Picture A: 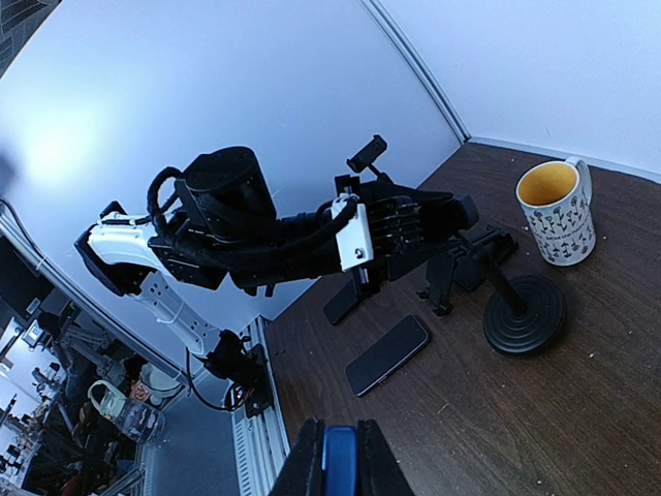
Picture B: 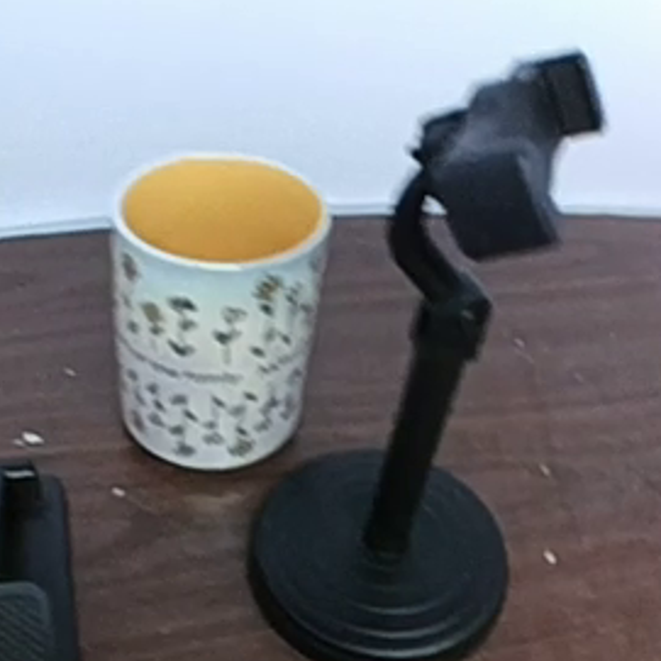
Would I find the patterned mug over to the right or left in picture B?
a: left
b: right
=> a
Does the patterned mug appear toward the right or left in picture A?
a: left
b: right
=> b
